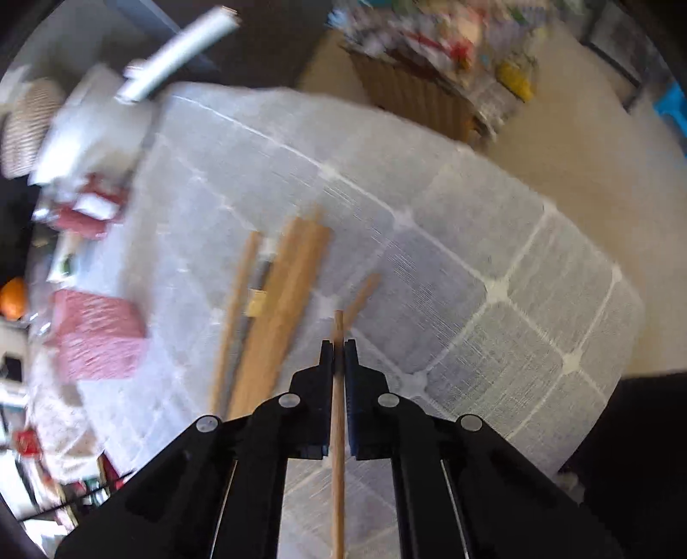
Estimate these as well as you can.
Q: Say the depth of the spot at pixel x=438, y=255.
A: approx. 145 mm
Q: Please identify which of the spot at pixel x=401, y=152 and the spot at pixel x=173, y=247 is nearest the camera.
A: the spot at pixel x=401, y=152
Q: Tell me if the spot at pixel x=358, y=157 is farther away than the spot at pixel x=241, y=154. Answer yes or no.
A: no
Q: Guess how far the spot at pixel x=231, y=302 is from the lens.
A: approx. 192 mm
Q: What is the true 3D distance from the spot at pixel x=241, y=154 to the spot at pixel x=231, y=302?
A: approx. 141 mm
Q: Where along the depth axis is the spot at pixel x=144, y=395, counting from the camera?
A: approx. 218 mm
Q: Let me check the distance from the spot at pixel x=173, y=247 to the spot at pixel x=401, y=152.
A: approx. 230 mm
